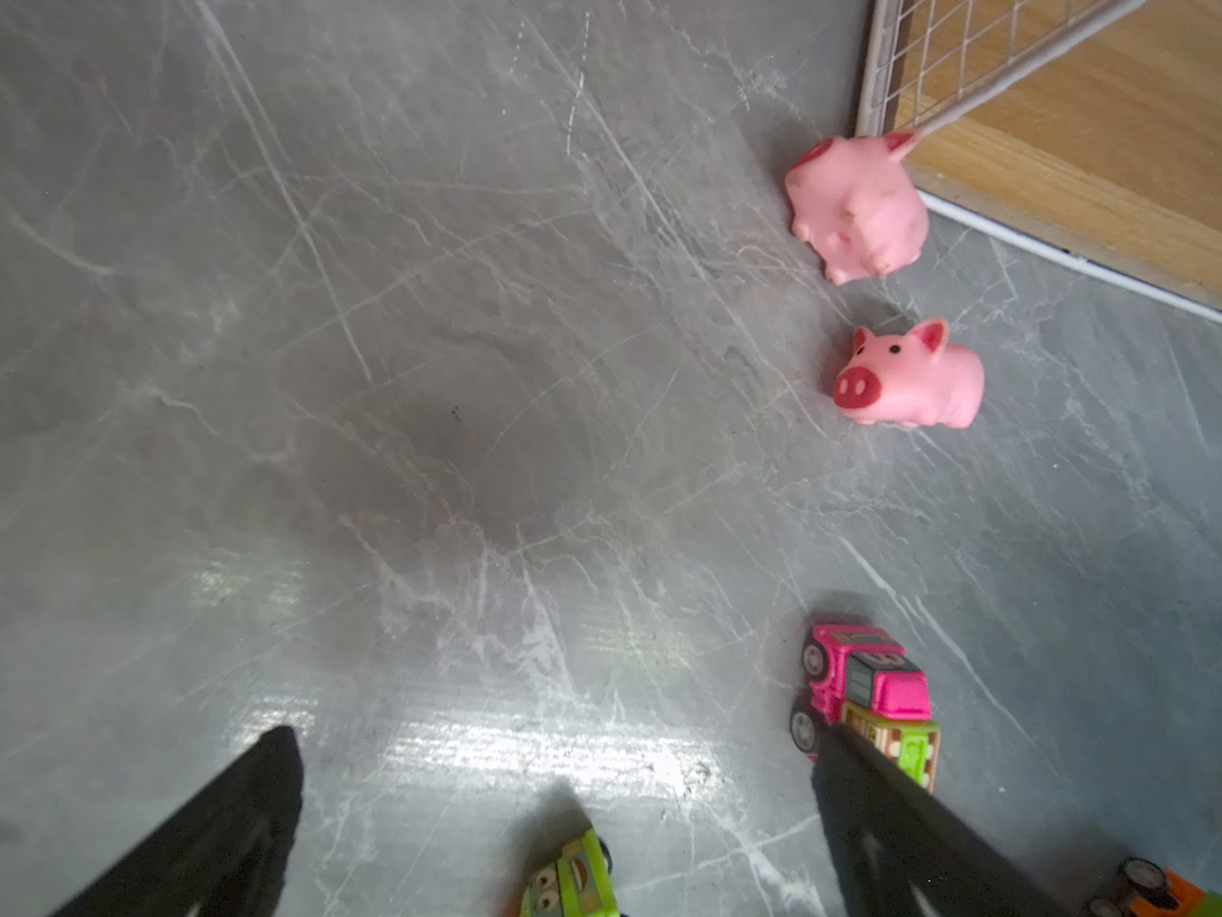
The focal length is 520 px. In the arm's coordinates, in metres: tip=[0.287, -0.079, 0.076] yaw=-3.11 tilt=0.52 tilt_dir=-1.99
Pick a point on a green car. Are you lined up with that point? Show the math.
Green car: pixel (567, 895)
Where the gripper would land: (503, 635)
Offset right in the image ≈ 0.016 m
Offset up in the image ≈ -0.065 m
Image right, in the arm's axes = (cos(yaw), sin(yaw)) = (cos(-3.11), sin(-3.11)) = (-1.000, -0.032)
Image up, in the arm's axes = (-sin(yaw), cos(yaw)) = (0.032, -1.000)
Move = offset right × image right + offset up × image up = 0.016 × (-1.000, -0.032) + (-0.065) × (0.032, -1.000) = (-0.018, 0.064) m
Goal = tip + move = (0.287, -0.079) + (-0.018, 0.064) = (0.269, -0.015) m
Length of the move = √((-0.018)² + 0.064²) = 0.066 m
Lined up (within 0.02 m)? 0.066 ≥ 0.02, so no
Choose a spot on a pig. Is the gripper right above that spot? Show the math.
Pig: pixel (857, 205)
Where the gripper would land: (503, 635)
Offset right in the image ≈ 0.100 m
Offset up in the image ≈ 0.119 m
Image right, in the arm's axes = (cos(yaw), sin(yaw)) = (cos(-3.11), sin(-3.11)) = (-1.000, -0.032)
Image up, in the arm's axes = (-sin(yaw), cos(yaw)) = (0.032, -1.000)
Move = offset right × image right + offset up × image up = 0.100 × (-1.000, -0.032) + 0.119 × (0.032, -1.000) = (-0.096, -0.122) m
Goal = tip + move = (0.287, -0.079) + (-0.096, -0.122) = (0.191, -0.201) m
Length of the move = √((-0.096)² + (-0.122)²) = 0.155 m
Lined up (within 0.02 m)? 0.155 ≥ 0.02, so no
